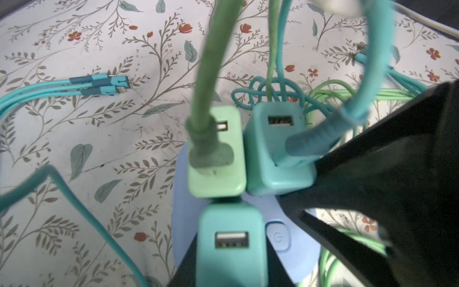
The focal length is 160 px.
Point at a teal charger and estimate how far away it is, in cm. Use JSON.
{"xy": [232, 254], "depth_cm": 5.8}
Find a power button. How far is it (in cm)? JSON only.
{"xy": [278, 234], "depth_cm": 10.5}
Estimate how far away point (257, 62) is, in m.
0.19
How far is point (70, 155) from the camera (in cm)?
14.6
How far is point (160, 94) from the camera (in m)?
0.17
